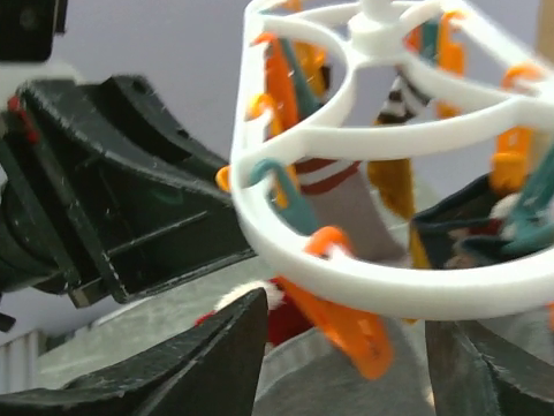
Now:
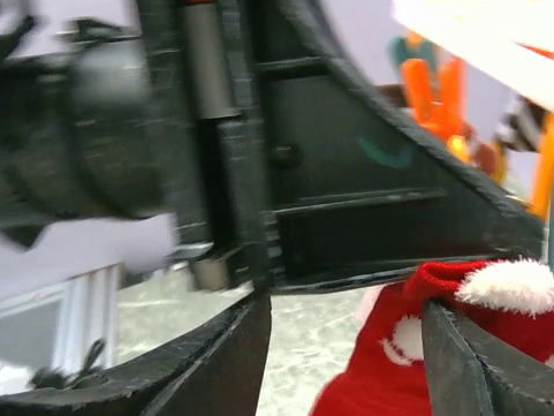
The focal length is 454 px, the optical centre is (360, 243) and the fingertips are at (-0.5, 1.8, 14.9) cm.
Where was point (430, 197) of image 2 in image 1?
[200, 218]
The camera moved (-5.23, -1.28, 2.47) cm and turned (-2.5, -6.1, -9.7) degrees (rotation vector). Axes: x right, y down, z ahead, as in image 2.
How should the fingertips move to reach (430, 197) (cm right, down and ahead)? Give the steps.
Same point in image 1: (200, 218)
Lens distortion: small
Without the rotation = (200, 218) rotated by (2.5, 6.1, 9.7) degrees = (260, 177)
Parallax in x = 260 - 430 = -170 px
Pixels from centre = 260 - 360 = -100 px
Depth = (focal length * move right - pixels from centre * move ahead) / parallax = (454 * (-5.23) - (-100) * 2.47) / (-170) = (-2374.42 - (-247)) / (-170) = -2127.42 / (-170) = 12.5 cm
Right of the camera = (x - centre x) * depth / focal length = (430 - 360) * 12.5 / 454 = 1.9 cm
Down from the camera = (y - centre y) * depth / focal length = (197 - 243) * 12.5 / 454 = -1.3 cm
From the fingertips = (right, down, depth) - fingertips = (1.9, -1.3, 12.5) - (-0.5, 1.8, 14.9) = (2.4, -3.1, -2.4) cm
Is that point where the fingertips would close? no
